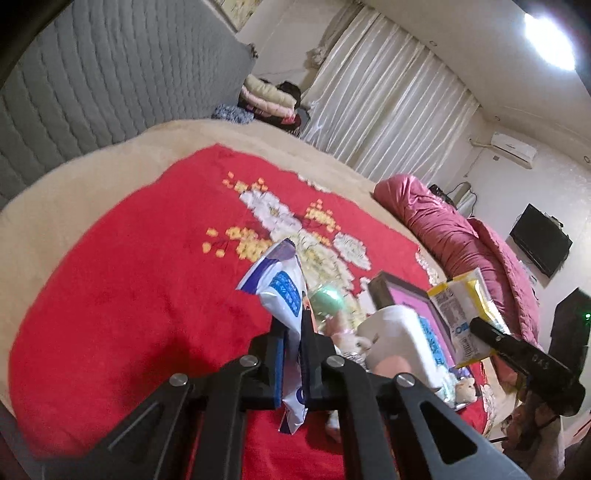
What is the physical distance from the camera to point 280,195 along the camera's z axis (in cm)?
55.8

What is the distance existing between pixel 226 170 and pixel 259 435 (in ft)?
1.727

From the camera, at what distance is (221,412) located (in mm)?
52

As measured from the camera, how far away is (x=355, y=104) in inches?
89.57

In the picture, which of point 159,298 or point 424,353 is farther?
point 424,353

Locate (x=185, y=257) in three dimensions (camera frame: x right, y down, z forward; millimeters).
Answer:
(-133, 0, 259)

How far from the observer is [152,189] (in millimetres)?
310

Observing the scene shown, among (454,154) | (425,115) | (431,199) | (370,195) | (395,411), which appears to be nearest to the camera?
(395,411)

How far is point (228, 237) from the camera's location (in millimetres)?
333

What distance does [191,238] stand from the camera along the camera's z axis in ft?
0.941

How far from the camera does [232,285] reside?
26.9 centimetres

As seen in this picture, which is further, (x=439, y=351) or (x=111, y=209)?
(x=439, y=351)

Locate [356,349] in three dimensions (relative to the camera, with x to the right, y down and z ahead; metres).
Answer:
(0.062, 0.090, 0.204)

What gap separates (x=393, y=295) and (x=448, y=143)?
134.36 inches

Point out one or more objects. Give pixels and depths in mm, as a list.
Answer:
- green soft ball [327, 299]: 292 mm
- white paper roll [397, 338]: 243 mm
- dark box [382, 286]: 409 mm
- small cream plush [349, 338]: 214 mm
- red blanket [122, 295]: 172 mm

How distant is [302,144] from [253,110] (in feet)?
1.907

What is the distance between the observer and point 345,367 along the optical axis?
0.074 meters

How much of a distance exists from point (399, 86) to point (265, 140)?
2.435 meters
